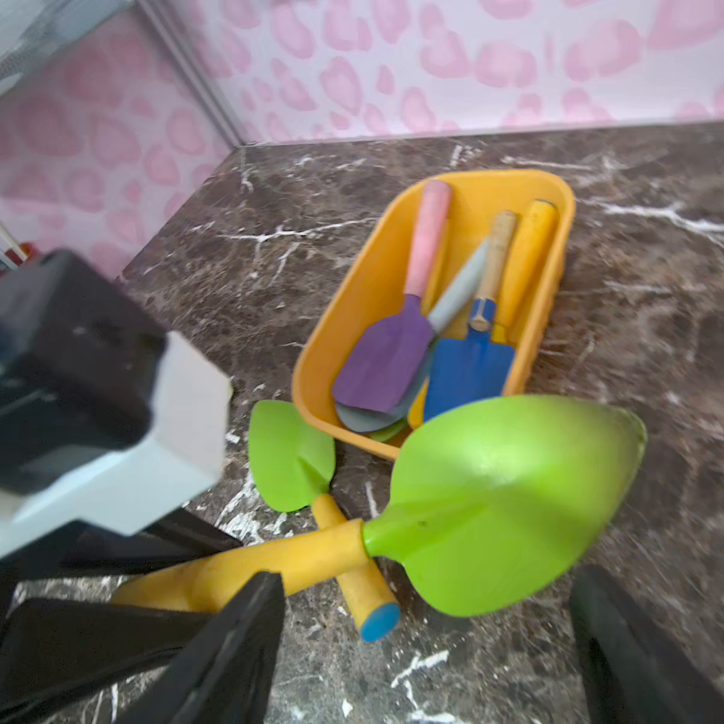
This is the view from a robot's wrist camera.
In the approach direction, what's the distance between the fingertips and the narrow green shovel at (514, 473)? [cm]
The narrow green shovel at (514, 473): 5.3 centimetres.
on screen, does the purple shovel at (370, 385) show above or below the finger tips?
The purple shovel at (370, 385) appears above the finger tips in the image.
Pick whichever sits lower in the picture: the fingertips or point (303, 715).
Point (303, 715) is lower in the picture.
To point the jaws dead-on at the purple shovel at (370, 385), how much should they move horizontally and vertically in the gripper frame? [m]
Move the gripper 0.041 metres to the left and 0.068 metres down.
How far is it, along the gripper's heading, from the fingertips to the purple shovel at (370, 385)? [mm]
The purple shovel at (370, 385): 213 millimetres.
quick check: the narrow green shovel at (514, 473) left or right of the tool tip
Going by the photo, right.
